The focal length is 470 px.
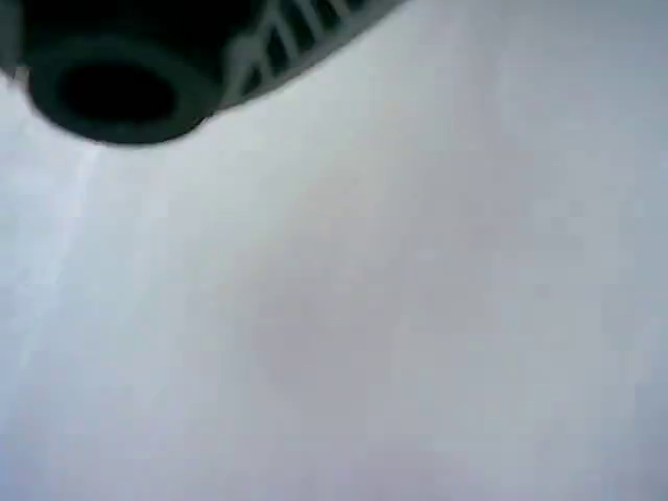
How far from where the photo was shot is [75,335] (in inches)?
10.07

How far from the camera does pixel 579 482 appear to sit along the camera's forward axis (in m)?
0.254

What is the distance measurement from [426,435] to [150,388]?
149 millimetres

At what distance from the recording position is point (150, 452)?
0.797ft

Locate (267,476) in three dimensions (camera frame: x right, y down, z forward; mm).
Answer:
(-40, 116, 244)

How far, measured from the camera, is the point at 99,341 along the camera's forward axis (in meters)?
0.256

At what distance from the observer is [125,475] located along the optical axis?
0.240 metres

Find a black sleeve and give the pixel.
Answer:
(116, 96)

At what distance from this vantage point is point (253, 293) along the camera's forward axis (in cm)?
26.7

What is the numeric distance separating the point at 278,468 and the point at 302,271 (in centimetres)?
10.4

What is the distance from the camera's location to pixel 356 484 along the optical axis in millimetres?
246

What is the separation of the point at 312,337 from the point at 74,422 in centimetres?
13.0

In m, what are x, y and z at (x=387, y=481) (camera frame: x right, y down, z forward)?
(0.022, 0.121, 0.247)

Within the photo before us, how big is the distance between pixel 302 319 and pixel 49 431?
141mm

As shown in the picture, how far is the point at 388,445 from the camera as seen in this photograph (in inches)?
9.91
